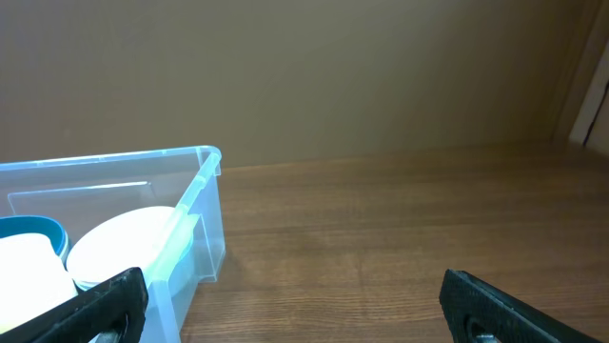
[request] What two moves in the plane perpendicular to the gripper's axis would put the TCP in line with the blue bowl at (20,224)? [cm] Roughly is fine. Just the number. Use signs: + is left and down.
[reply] [+34, +14]
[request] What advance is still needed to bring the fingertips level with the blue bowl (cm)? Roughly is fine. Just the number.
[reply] 23
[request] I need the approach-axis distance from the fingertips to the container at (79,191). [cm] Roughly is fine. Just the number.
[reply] 27
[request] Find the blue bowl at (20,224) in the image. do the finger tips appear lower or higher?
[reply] lower
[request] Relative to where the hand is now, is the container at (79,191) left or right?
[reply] left
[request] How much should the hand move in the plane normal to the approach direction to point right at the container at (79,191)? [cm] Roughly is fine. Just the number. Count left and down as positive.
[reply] [+28, +11]
